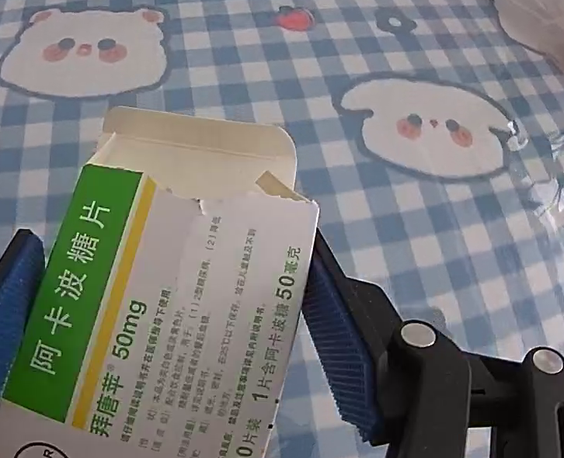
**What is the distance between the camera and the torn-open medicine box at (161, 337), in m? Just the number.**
0.102

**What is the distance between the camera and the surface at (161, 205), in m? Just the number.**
0.111

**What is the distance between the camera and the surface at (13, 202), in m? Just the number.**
0.200

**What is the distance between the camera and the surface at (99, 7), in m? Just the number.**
0.264

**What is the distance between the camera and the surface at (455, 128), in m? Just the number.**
0.257

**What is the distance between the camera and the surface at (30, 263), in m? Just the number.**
0.100

